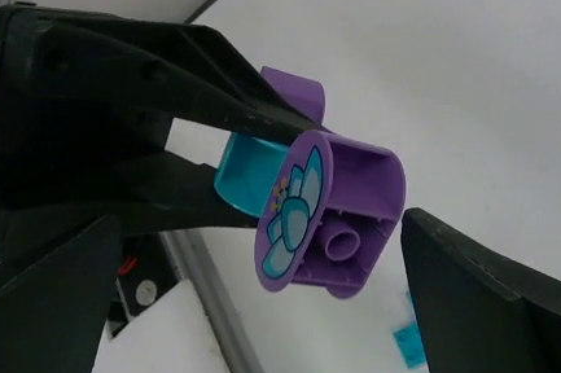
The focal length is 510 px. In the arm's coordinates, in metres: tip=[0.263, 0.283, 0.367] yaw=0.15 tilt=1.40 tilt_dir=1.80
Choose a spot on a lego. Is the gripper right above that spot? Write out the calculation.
Lego: at (334, 216)
Going straight down, the gripper lands at: (313, 256)
Error right in the picture: about 0.011 m
Error up in the picture: about 0.012 m
Picture right, in the arm's axes = (cos(yaw), sin(yaw)) = (cos(0.15), sin(0.15)) = (0.989, 0.149)
Picture up, in the arm's axes = (-sin(yaw), cos(yaw)) = (-0.149, 0.989)
Move = error right * picture right + error up * picture up = 0.011 * (0.989, 0.149) + 0.012 * (-0.149, 0.989) = (0.009, 0.014) m
Goal = tip + move = (0.263, 0.283) + (0.009, 0.014) = (0.272, 0.297) m
Distance to move = sqrt(0.009^2 + 0.014^2) = 0.017 m
Lined up (within 0.02 m)? 0.017 < 0.02, so yes
